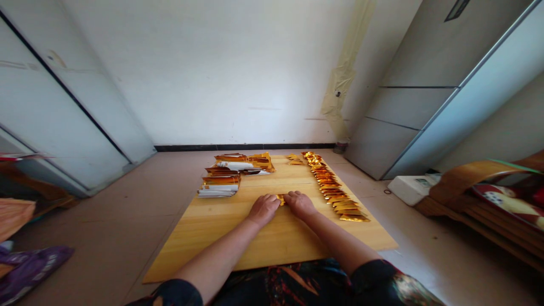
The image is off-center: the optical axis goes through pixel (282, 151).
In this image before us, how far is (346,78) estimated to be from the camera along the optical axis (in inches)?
57.12

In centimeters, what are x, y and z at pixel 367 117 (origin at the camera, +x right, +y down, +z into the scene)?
(91.7, -48.9, 144.0)

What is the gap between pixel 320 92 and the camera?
1568 mm

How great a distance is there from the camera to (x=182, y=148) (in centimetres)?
175.6

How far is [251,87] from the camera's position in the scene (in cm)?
150.8

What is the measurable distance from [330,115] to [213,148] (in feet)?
5.459

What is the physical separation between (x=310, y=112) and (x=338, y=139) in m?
0.686

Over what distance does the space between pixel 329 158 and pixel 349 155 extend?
25.6 centimetres

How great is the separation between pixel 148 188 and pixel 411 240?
6.696 feet

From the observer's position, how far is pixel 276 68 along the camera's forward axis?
1415mm

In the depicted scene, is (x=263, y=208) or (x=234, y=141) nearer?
(x=263, y=208)

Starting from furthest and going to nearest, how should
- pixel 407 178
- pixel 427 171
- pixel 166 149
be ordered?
pixel 166 149
pixel 427 171
pixel 407 178

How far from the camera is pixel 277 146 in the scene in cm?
198.6

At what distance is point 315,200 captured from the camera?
486 millimetres

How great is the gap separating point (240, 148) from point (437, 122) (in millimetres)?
1930

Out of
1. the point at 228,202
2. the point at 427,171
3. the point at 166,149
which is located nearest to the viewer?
the point at 228,202

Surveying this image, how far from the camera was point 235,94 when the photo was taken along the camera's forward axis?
4.988ft

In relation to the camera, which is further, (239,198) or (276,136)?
(276,136)

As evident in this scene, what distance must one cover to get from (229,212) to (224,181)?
0.155m

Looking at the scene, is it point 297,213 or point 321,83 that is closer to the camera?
point 297,213

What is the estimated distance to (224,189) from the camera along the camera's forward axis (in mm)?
454

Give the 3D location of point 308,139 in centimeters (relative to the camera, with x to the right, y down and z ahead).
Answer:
(38.2, -22.0, 193.0)

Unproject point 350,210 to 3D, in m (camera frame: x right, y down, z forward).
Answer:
(0.227, 0.265, 0.447)
